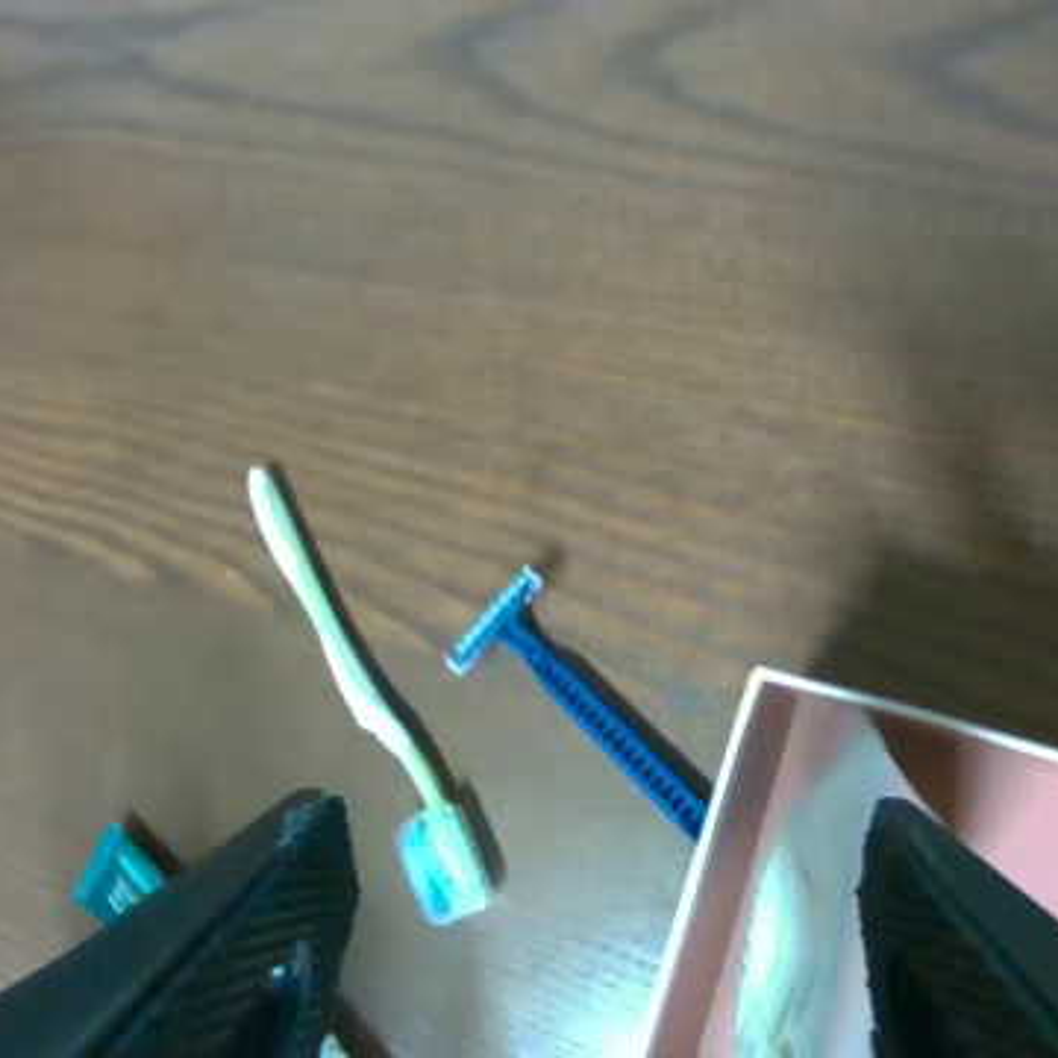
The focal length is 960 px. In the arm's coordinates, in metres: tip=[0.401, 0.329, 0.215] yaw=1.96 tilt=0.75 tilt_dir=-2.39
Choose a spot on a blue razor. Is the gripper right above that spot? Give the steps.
Blue razor: pixel (501, 627)
Going straight down, the gripper lands at: (820, 810)
Gap right in the picture ~ -0.106 m
Gap up in the picture ~ 0.061 m
Picture right, in the arm's axes = (cos(yaw), sin(yaw)) = (cos(1.96), sin(1.96)) = (-0.379, 0.925)
Picture up, in the arm's axes = (-sin(yaw), cos(yaw)) = (-0.925, -0.379)
Move = gap right * picture right + gap up * picture up = -0.106 * (-0.379, 0.925) + 0.061 * (-0.925, -0.379) = (-0.016, -0.121) m
Goal = tip + move = (0.401, 0.329) + (-0.016, -0.121) = (0.385, 0.208) m
Distance to move = sqrt((-0.016)**2 + (-0.121)**2) = 0.122 m
Lined up (within 0.02 m)? 0.122 >= 0.02, so no
